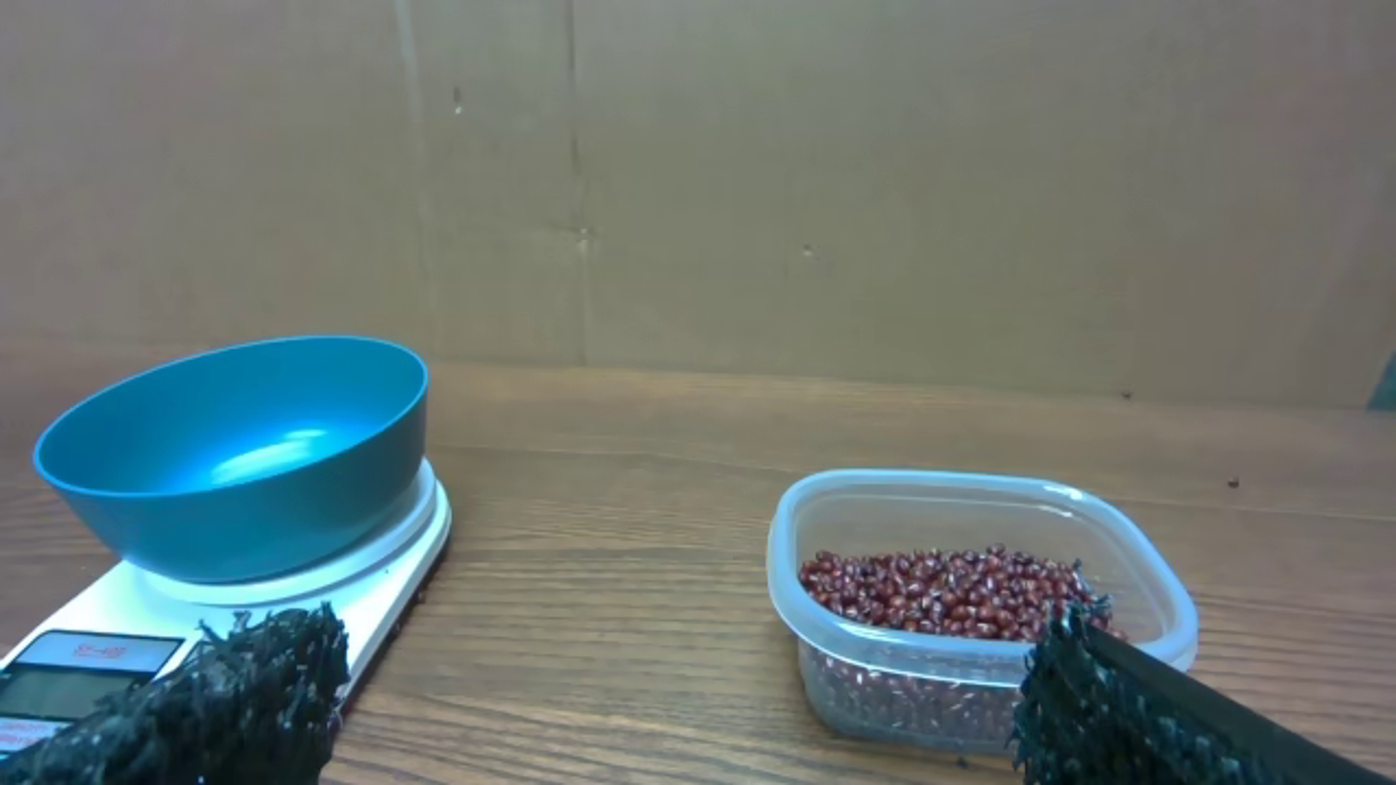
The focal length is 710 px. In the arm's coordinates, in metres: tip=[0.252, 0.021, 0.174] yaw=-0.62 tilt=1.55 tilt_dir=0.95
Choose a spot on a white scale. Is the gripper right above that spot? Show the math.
White scale: pixel (376, 572)
Spot straight below the gripper: below the image
Error right in the image ≈ -0.158 m
Error up in the image ≈ 0.204 m
Image right, in the arm's axes = (cos(yaw), sin(yaw)) = (cos(-0.62), sin(-0.62)) = (0.814, -0.581)
Image up, in the arm's axes = (-sin(yaw), cos(yaw)) = (0.581, 0.814)
Move = error right × image right + error up × image up = -0.158 × (0.814, -0.581) + 0.204 × (0.581, 0.814) = (-0.010, 0.258) m
New position = tip + move = (0.252, 0.021) + (-0.010, 0.258) = (0.242, 0.279) m
Distance to move = √((-0.010)² + 0.258²) = 0.258 m
Lined up (within 0.02 m)? 0.258 ≥ 0.02, so no
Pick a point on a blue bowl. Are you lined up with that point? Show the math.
Blue bowl: pixel (241, 445)
Spot straight below the gripper: below the image
Error right in the image ≈ -0.264 m
Error up in the image ≈ 0.280 m
Image right, in the arm's axes = (cos(yaw), sin(yaw)) = (cos(-0.62), sin(-0.62)) = (0.814, -0.581)
Image up, in the arm's axes = (-sin(yaw), cos(yaw)) = (0.581, 0.814)
Move = error right × image right + error up × image up = -0.264 × (0.814, -0.581) + 0.280 × (0.581, 0.814) = (-0.052, 0.381) m
New position = tip + move = (0.252, 0.021) + (-0.052, 0.381) = (0.200, 0.402) m
Distance to move = √((-0.052)² + 0.381²) = 0.385 m
Lined up (within 0.02 m)? 0.385 ≥ 0.02, so no
